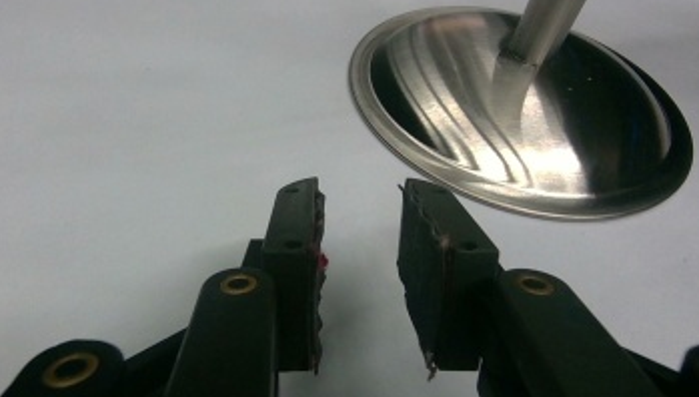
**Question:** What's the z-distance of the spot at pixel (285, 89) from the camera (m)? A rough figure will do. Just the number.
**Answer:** 0.19

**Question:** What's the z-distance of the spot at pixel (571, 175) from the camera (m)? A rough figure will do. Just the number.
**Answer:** 0.17

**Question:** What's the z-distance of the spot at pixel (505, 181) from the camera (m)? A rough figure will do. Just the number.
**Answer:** 0.16

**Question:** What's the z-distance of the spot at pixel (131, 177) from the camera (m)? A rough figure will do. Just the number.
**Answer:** 0.15

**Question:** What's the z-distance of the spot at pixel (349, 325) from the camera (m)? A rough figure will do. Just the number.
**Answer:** 0.12

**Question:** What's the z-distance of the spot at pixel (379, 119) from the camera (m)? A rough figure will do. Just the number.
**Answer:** 0.17

